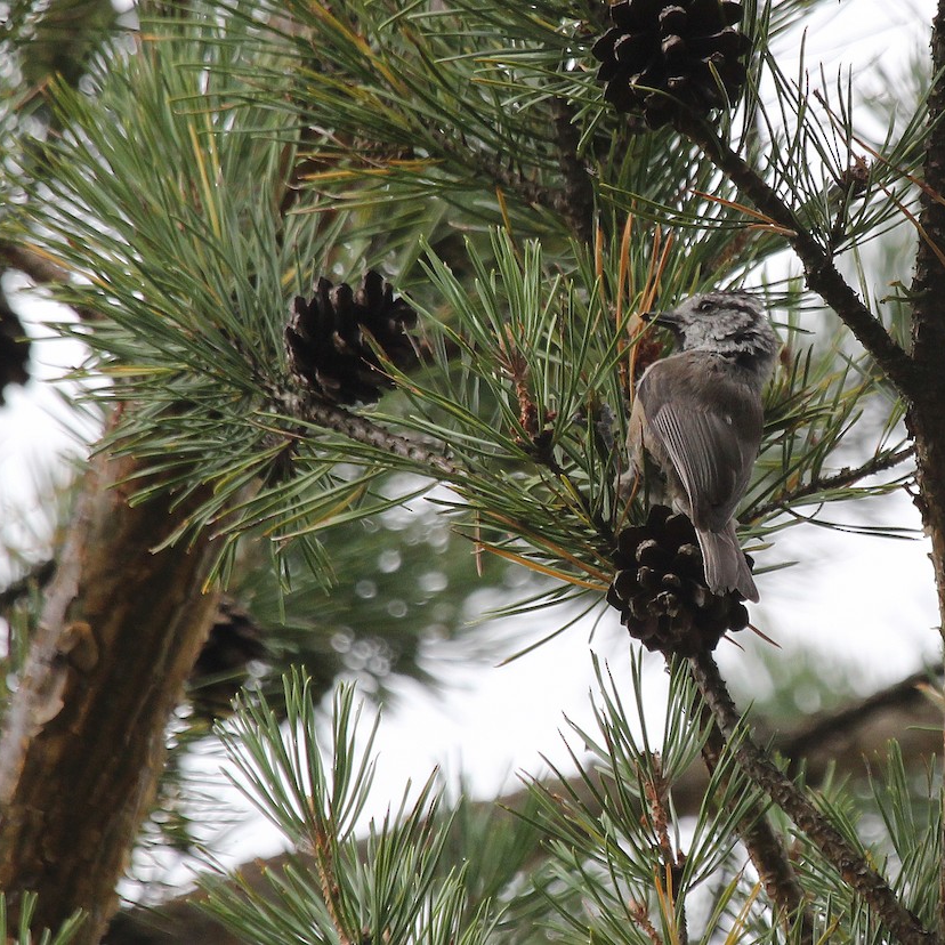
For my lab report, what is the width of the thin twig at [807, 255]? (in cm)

0.7 cm

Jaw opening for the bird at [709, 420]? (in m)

0.049 m

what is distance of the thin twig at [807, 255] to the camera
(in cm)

53.0 cm

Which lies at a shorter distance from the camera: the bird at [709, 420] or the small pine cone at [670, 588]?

the small pine cone

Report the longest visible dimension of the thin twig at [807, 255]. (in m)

0.093 m

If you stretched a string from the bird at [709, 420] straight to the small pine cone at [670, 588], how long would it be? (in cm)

13.1 cm

